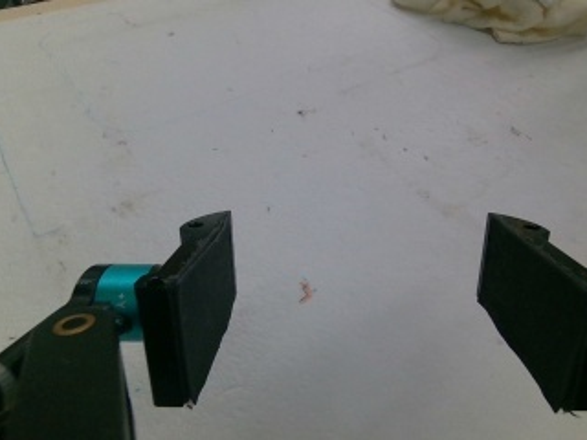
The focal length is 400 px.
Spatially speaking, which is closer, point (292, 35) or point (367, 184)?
point (367, 184)

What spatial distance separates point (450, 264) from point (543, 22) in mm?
284

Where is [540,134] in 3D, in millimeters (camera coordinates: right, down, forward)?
(170, -59, 262)

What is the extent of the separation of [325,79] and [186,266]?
0.256 meters

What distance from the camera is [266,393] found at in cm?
15.6

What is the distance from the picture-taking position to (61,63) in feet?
1.023

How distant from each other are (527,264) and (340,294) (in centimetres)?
10.9

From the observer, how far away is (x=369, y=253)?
0.198m

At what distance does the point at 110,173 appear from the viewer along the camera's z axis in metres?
0.234

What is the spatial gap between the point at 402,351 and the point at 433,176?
113 millimetres

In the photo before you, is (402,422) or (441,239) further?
(441,239)

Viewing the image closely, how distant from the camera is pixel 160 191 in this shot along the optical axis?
8.87 inches

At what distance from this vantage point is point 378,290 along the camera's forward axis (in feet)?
0.608

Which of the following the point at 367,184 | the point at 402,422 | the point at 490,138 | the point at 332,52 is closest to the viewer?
the point at 402,422

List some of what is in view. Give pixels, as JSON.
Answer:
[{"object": "cloth", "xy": [509, 19]}]

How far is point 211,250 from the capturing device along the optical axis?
0.293ft

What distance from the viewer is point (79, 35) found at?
341 millimetres

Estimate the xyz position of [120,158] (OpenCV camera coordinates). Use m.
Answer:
(-0.102, -0.036, 0.243)
